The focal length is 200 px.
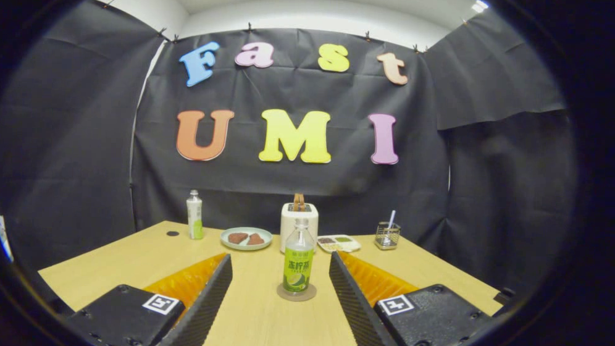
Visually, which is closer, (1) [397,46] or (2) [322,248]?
(2) [322,248]

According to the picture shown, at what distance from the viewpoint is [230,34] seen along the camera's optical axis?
867 millimetres

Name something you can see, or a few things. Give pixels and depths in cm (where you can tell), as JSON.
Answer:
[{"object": "small flat tray", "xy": [338, 243], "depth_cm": 69.7}, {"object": "round coaster", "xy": [296, 297], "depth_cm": 34.9}, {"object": "white toaster", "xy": [303, 212], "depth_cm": 62.8}, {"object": "pale plate", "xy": [247, 238], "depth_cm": 70.9}, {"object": "wire mesh holder", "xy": [388, 235]}, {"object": "bottle", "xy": [297, 259], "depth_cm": 36.8}]

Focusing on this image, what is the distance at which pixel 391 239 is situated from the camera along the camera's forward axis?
2.231 feet

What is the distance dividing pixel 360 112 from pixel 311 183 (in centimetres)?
49.4

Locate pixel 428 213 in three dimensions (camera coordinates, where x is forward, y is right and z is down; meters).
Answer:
(0.972, 0.707, 0.259)

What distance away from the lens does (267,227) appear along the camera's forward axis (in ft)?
2.898

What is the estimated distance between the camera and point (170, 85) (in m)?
0.824

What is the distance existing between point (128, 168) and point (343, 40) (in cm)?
152.6

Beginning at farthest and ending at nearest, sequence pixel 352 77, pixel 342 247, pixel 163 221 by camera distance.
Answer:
pixel 352 77
pixel 163 221
pixel 342 247

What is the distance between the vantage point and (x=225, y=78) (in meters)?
0.871

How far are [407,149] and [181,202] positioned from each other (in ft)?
4.027

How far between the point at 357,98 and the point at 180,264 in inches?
43.94

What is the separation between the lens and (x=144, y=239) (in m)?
0.505

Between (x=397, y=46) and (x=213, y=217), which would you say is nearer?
(x=213, y=217)

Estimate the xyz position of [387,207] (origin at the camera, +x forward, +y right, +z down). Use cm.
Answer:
(97.1, 42.3, 20.1)

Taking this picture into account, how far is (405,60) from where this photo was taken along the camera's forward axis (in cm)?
104.0

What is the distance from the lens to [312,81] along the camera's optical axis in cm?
92.9
